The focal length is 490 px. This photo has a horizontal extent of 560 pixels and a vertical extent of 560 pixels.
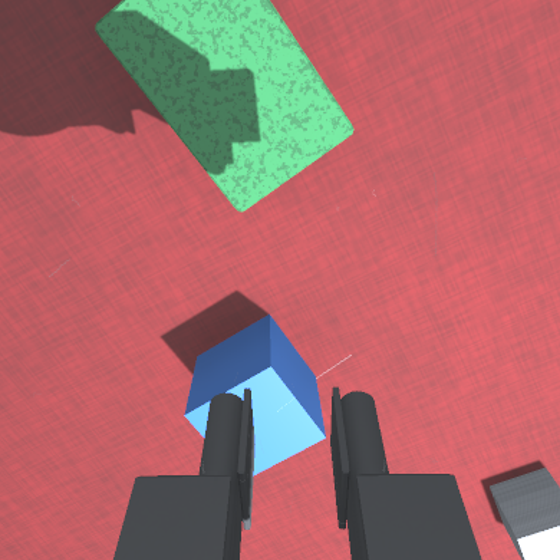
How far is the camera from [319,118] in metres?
0.196

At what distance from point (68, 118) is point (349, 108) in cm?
13.3

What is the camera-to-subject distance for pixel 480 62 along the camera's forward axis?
0.221m

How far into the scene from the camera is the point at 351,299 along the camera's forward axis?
0.890 feet

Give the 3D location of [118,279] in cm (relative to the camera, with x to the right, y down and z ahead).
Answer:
(-8.6, -0.1, 26.2)

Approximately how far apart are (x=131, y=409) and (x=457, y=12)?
0.889 feet

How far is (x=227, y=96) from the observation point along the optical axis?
0.192 metres

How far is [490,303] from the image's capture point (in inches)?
10.84

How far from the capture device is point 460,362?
0.954 ft

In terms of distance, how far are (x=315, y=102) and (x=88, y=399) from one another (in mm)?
214

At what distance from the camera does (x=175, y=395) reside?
294 millimetres

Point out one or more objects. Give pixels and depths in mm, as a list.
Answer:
- cube (542,524): 299 mm
- block (272,386): 234 mm
- sponge (224,69): 187 mm

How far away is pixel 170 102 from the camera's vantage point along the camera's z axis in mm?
192

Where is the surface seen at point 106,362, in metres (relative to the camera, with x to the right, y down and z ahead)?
(-0.098, 0.046, 0.283)
